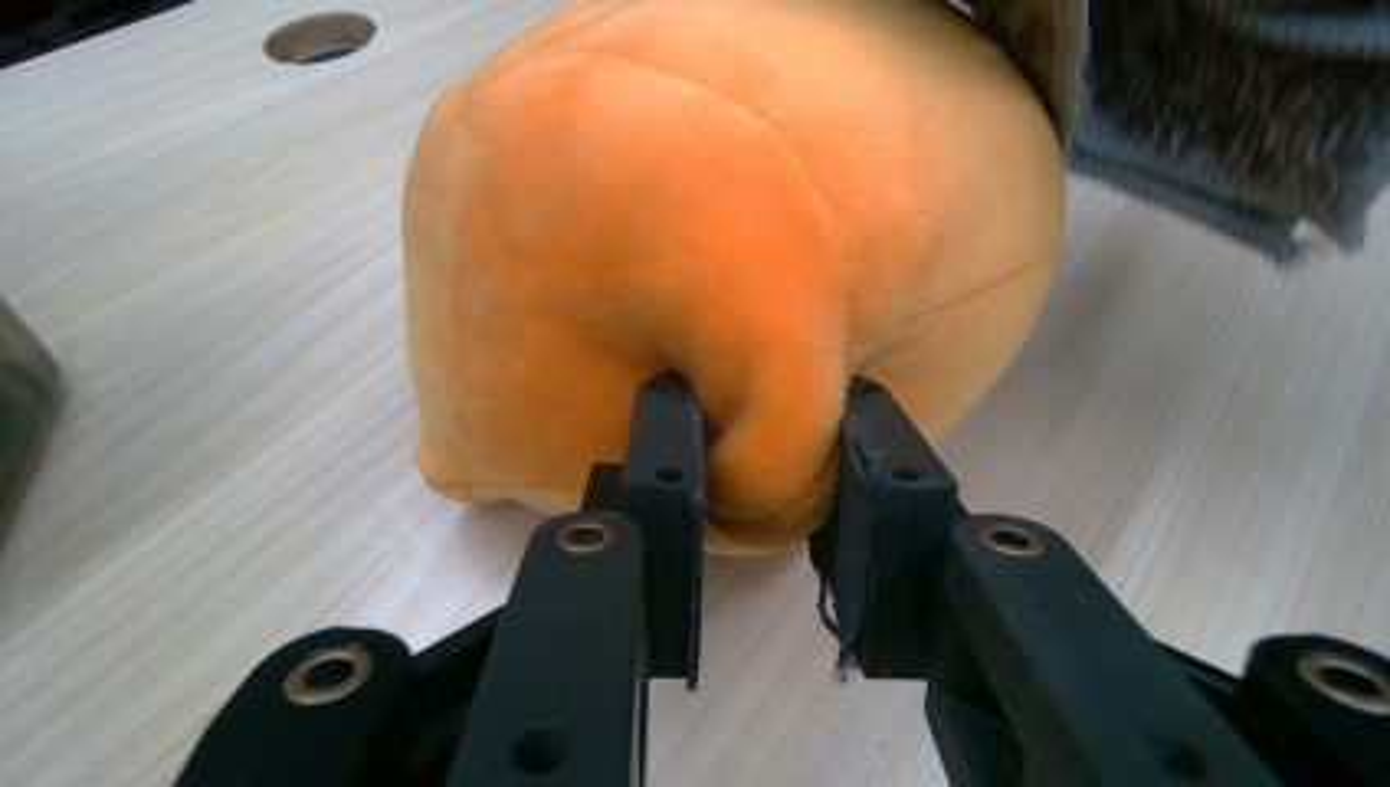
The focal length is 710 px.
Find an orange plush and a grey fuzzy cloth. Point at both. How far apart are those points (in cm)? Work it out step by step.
Orange plush: at (735, 185), depth ≈ 8.5 cm
Grey fuzzy cloth: at (1217, 96), depth ≈ 13.4 cm
Gap across the image ≈ 10.0 cm
Depth gap = 13.4 - 8.5 = 4.9 cm
Straight-line distance = √(gap across the image² + depth gap²) = √(10.0² + 4.9²) = 11.1 cm
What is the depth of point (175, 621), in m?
0.158
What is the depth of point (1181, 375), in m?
0.200
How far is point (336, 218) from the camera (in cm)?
24.4
